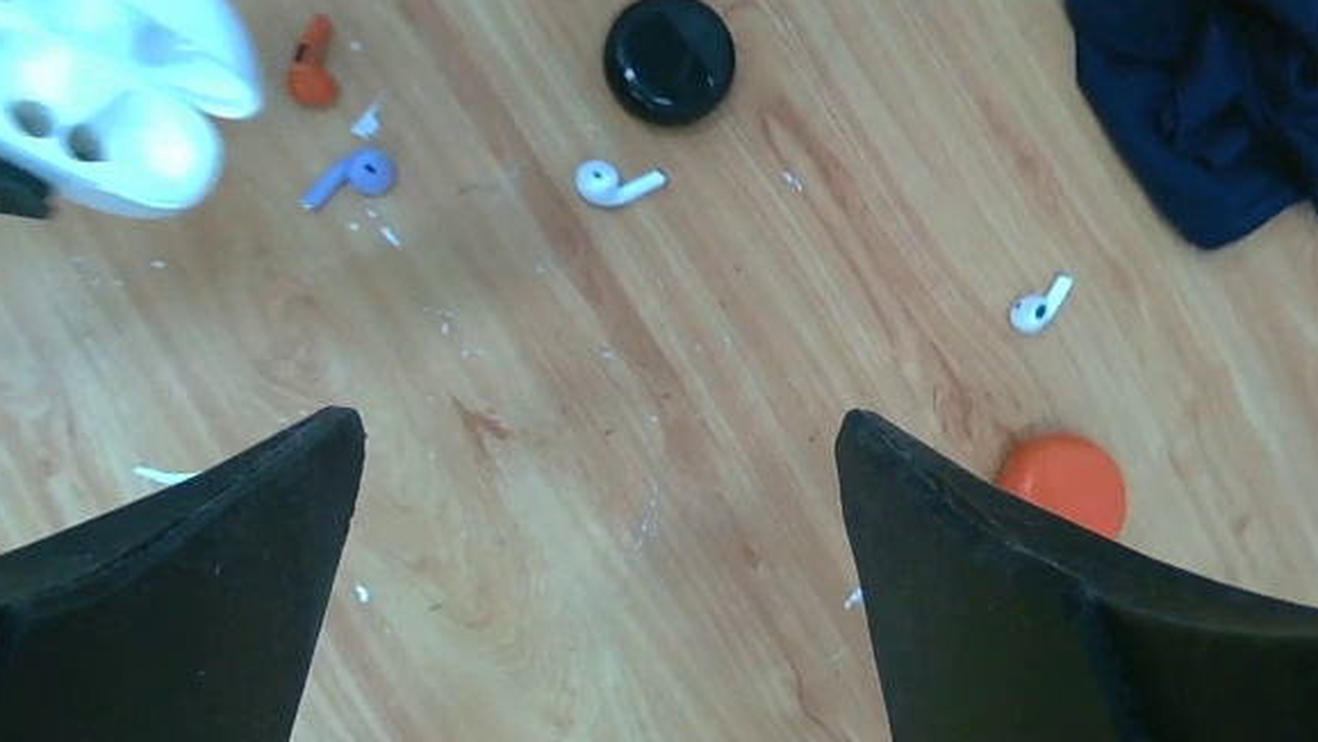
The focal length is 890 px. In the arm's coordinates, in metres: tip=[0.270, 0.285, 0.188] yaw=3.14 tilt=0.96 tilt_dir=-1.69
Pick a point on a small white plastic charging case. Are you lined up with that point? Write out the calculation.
Small white plastic charging case: pixel (83, 71)
Spot straight below the gripper: (537, 409)
Error right in the picture ≈ -0.085 m
Error up in the picture ≈ 0.059 m
Picture right, in the arm's axes = (cos(yaw), sin(yaw)) = (cos(3.14), sin(3.14)) = (-1.000, 0.002)
Picture up, in the arm's axes = (-sin(yaw), cos(yaw)) = (-0.002, -1.000)
Move = error right * picture right + error up * picture up = -0.085 * (-1.000, 0.002) + 0.059 * (-0.002, -1.000) = (0.085, -0.059) m
New position = tip + move = (0.270, 0.285) + (0.085, -0.059) = (0.355, 0.226) m
Length of the move = sqrt(0.085^2 + (-0.059)^2) = 0.103 m
Lined up (within 0.02 m)? 0.103 >= 0.02, so no
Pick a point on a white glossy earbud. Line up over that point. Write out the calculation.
White glossy earbud: pixel (599, 180)
Spot straight below the gripper: (537, 409)
Error right in the picture ≈ 0.021 m
Error up in the picture ≈ 0.082 m
Picture right, in the arm's axes = (cos(yaw), sin(yaw)) = (cos(3.14), sin(3.14)) = (-1.000, 0.002)
Picture up, in the arm's axes = (-sin(yaw), cos(yaw)) = (-0.002, -1.000)
Move = error right * picture right + error up * picture up = 0.021 * (-1.000, 0.002) + 0.082 * (-0.002, -1.000) = (-0.021, -0.082) m
New position = tip + move = (0.270, 0.285) + (-0.021, -0.082) = (0.249, 0.203) m
Length of the move = sqrt((-0.021)^2 + (-0.082)^2) = 0.085 m
Lined up already (within 0.02 m)? 0.085 >= 0.02, so no
